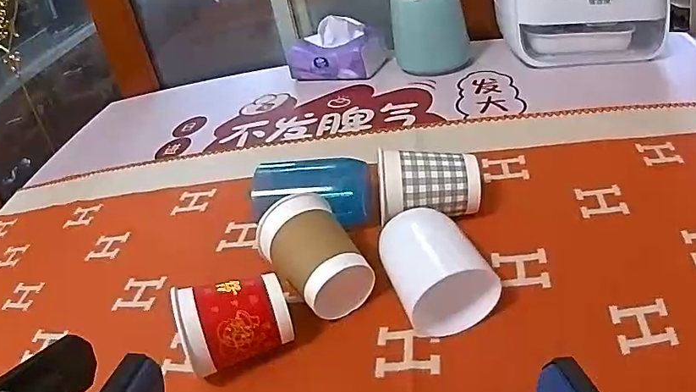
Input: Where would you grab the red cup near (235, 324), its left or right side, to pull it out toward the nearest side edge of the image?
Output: Left
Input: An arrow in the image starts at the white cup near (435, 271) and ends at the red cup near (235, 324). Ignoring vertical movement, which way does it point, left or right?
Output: Left
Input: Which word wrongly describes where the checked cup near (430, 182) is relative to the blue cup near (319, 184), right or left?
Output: Left
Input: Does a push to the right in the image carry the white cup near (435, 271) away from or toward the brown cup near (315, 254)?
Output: Away from
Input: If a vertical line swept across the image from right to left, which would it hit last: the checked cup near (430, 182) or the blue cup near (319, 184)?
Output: The blue cup
